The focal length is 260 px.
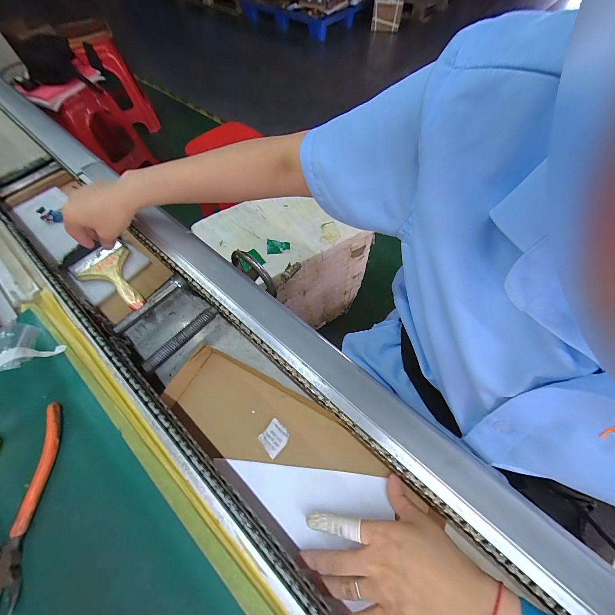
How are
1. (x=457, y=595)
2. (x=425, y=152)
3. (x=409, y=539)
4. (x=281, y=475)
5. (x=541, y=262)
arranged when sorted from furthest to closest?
(x=281, y=475) > (x=409, y=539) > (x=457, y=595) > (x=425, y=152) > (x=541, y=262)

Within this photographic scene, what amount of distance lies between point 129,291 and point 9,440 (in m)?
0.241

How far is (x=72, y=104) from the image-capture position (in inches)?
54.15

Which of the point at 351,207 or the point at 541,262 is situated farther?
the point at 351,207

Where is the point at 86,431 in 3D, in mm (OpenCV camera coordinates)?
(-223, 126, 265)

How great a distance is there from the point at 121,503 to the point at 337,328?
3.345 ft

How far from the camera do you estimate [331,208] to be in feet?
0.983

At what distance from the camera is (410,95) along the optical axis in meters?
0.202

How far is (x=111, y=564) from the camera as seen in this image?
21.5 cm

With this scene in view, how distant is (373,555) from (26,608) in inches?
11.17

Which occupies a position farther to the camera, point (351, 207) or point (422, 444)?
point (351, 207)

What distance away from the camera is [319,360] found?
0.924 feet

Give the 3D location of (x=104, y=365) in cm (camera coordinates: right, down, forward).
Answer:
(-22.5, 6.4, 29.2)

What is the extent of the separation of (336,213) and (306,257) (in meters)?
0.382

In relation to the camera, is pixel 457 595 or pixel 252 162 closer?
pixel 457 595

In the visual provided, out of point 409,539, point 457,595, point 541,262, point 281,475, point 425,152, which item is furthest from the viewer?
point 281,475

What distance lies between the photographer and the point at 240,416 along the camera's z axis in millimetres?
361

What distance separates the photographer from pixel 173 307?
0.455m

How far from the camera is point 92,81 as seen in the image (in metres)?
1.423

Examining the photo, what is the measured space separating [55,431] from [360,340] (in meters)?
0.387

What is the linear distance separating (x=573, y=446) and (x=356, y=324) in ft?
3.360

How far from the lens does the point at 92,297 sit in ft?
1.518

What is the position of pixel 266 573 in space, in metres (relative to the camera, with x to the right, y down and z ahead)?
(-0.033, 0.211, 0.208)
